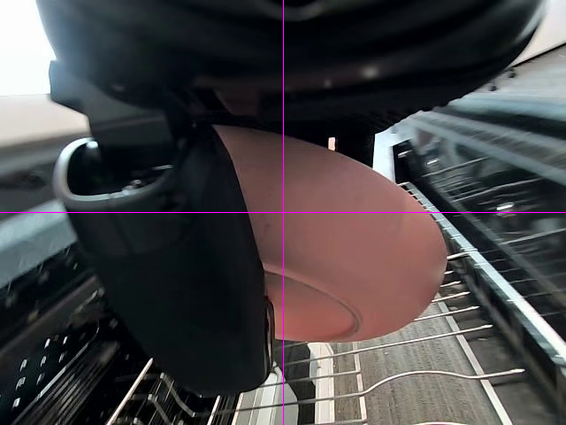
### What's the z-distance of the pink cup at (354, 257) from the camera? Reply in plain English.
That's 0.084 meters.

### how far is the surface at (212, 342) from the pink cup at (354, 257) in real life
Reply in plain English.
Around 0.047 meters, point to point.

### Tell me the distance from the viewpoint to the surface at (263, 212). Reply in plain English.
Depth: 0.076 meters.

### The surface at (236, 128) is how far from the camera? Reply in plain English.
It's roughly 0.072 meters from the lens.

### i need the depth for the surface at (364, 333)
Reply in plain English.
The camera is 0.104 meters from the surface at (364, 333).

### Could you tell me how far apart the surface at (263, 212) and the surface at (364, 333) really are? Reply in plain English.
I get 0.066 meters.

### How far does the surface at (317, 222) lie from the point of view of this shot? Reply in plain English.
It's about 0.079 meters away.

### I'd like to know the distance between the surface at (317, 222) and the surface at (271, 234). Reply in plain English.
Just about 0.014 meters.

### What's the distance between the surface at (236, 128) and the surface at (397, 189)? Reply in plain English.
Estimated: 0.052 meters.

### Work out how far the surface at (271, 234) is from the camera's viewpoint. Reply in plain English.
Estimated at 0.078 meters.

